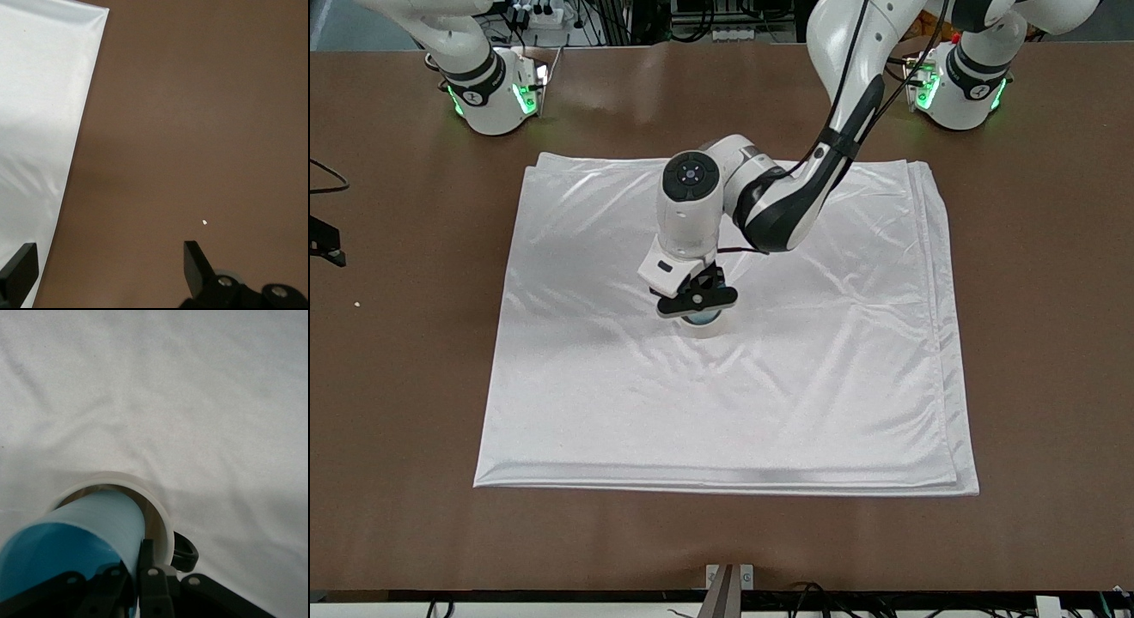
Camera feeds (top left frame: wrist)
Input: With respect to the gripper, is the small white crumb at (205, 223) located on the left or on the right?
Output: Confirmed: right.
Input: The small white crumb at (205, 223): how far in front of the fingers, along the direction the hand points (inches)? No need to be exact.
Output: Roughly 14 inches ahead of the tips.
